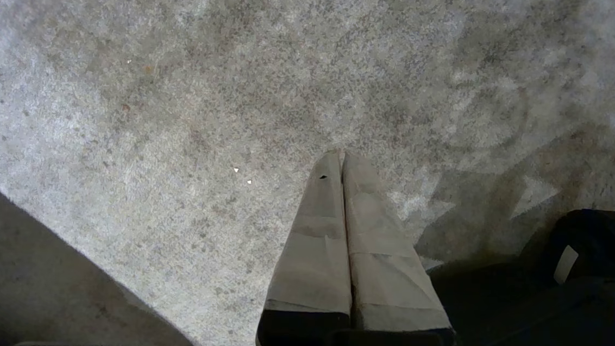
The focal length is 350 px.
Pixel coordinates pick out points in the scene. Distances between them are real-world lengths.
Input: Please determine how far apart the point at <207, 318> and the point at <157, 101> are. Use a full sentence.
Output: A string stretched from the point at <207, 318> to the point at <157, 101> would measure 34.1 cm.
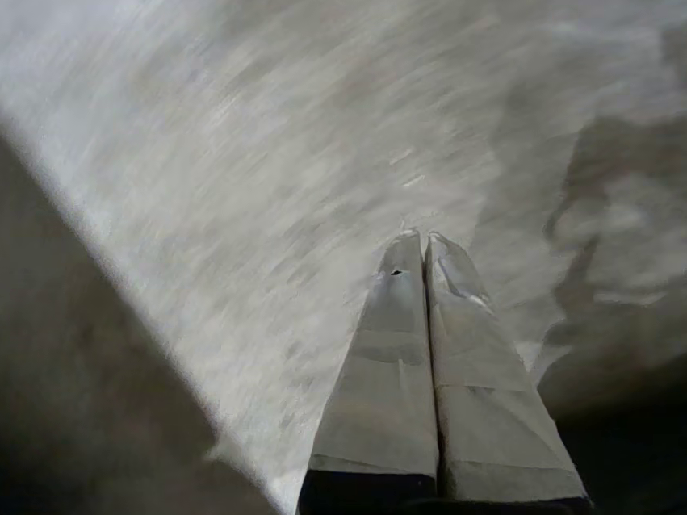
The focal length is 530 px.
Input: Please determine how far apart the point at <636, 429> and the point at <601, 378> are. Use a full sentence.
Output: A string stretched from the point at <636, 429> to the point at <601, 378> would measure 5.2 cm.
